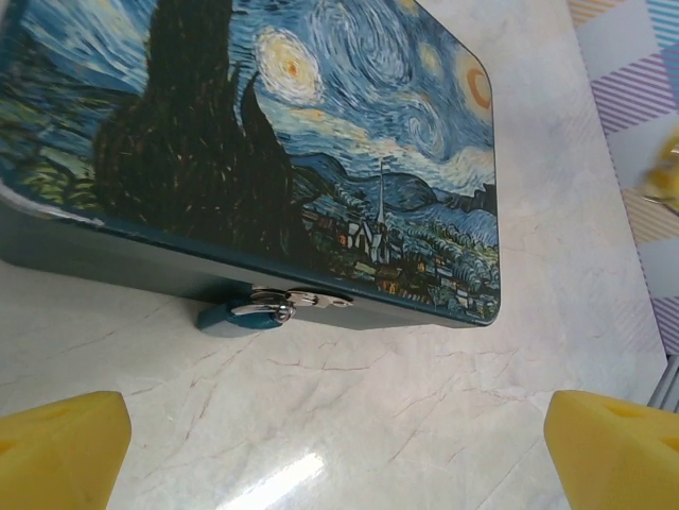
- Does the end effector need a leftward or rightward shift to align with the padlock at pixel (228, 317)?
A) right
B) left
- B
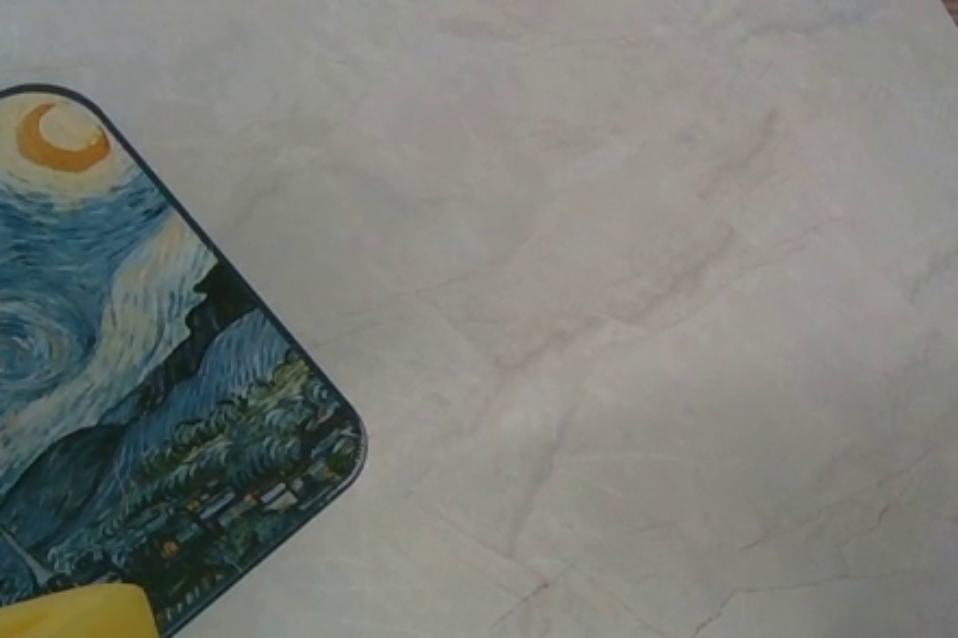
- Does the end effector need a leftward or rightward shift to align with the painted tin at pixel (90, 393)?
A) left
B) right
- A
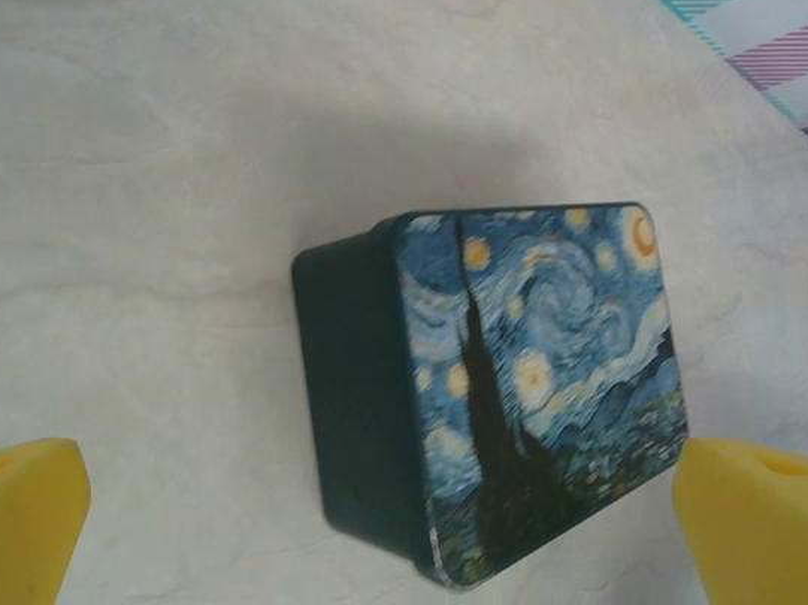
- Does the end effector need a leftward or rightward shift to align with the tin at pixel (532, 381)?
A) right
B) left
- A
